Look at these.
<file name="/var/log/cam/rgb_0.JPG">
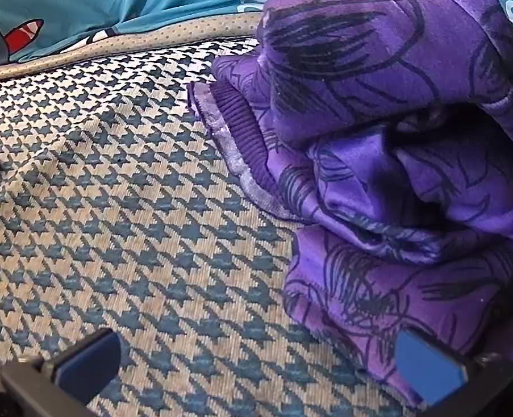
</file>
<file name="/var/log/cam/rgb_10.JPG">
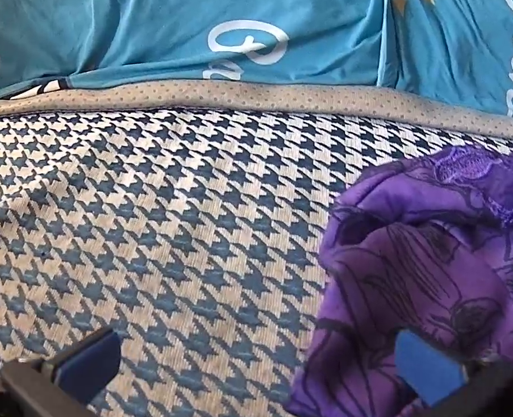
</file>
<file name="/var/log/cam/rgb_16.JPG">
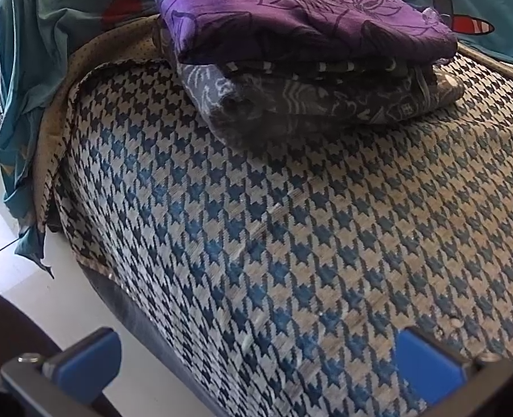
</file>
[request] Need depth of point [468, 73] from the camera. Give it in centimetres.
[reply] 49.6
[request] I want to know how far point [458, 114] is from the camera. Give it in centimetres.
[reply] 42.9
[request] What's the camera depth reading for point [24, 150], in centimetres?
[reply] 43.2
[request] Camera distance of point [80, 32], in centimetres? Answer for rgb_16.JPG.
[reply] 40.3
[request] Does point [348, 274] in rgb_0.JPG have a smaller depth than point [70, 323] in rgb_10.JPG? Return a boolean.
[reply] true
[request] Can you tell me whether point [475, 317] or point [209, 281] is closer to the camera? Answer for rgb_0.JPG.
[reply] point [475, 317]
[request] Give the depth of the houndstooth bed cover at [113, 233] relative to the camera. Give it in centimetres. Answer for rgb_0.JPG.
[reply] 27.4
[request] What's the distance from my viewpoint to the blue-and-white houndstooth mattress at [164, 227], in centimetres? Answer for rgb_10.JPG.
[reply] 27.9
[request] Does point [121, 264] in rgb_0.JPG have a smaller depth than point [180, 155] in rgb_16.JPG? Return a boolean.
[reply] true
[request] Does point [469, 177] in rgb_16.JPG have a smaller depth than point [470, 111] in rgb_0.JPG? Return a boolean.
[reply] false
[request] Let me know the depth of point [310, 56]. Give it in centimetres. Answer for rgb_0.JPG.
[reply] 13.6
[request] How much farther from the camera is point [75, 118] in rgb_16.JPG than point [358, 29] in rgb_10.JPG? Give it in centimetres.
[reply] 5.5
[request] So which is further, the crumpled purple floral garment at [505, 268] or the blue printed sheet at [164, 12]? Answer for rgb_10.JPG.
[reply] blue printed sheet
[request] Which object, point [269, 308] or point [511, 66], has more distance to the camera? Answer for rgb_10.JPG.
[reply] point [511, 66]
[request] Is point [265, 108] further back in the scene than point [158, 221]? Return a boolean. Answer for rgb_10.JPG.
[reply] true
